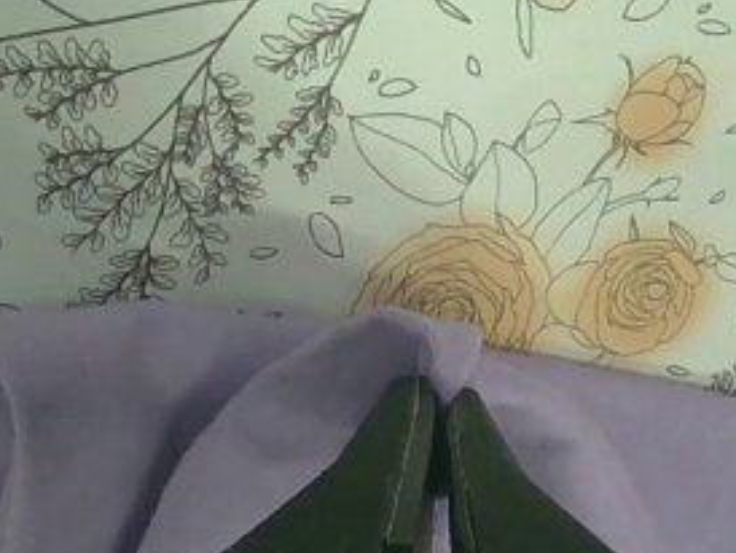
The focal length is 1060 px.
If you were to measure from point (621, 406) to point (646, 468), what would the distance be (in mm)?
17

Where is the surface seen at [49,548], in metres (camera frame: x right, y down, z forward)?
(-0.056, 0.048, 0.189)

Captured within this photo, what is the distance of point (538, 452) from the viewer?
0.675ft

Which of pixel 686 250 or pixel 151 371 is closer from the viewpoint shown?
pixel 151 371

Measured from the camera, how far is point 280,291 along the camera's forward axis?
0.622 ft

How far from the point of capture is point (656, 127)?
0.645 feet

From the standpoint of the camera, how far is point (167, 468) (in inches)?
7.58

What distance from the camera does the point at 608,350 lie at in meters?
0.214

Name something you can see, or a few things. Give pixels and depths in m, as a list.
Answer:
- cloth (143, 433): 0.188 m

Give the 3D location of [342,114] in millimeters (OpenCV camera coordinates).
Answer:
(-4, -27, 180)

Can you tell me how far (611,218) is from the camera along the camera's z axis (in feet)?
0.663

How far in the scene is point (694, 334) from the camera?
0.219 meters

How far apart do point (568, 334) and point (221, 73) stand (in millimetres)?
87

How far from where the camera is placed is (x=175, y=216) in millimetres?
179

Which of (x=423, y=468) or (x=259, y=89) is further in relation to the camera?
(x=259, y=89)

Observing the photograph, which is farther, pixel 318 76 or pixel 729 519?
pixel 729 519

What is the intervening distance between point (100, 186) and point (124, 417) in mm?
41
